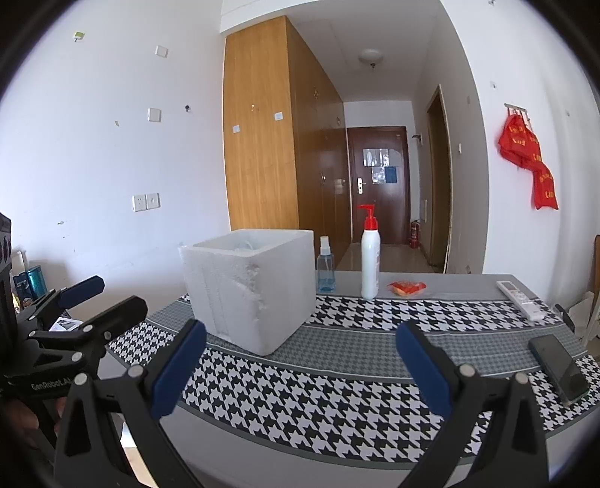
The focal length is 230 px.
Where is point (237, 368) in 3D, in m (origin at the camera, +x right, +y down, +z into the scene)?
(-0.091, 0.164, 0.296)

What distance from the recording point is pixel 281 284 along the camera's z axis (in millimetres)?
337

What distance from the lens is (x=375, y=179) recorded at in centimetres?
356.1

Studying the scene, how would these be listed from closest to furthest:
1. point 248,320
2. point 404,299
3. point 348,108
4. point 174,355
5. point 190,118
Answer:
point 174,355 → point 248,320 → point 404,299 → point 190,118 → point 348,108

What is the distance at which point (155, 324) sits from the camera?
1.340ft

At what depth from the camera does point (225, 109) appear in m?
1.492

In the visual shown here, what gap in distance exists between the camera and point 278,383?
0.269 meters

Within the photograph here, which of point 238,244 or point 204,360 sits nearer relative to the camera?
point 204,360

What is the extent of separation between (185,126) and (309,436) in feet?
5.385

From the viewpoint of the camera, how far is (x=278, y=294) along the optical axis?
0.332m

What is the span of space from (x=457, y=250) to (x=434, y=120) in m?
1.639

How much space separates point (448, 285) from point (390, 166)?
348.4 centimetres

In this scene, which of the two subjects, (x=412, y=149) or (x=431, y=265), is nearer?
(x=431, y=265)

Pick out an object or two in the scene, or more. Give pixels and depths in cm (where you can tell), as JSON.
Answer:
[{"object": "foam box", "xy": [249, 289], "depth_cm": 29.2}, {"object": "dark phone", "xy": [559, 366]}, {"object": "remote control", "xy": [519, 299]}, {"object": "blue spray bottle", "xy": [325, 270], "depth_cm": 52.4}]

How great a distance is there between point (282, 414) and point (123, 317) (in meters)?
0.201

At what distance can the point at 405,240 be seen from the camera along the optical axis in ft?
12.018

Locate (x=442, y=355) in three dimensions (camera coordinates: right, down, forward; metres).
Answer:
(0.057, 0.040, 0.073)

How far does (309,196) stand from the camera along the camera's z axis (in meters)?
1.781
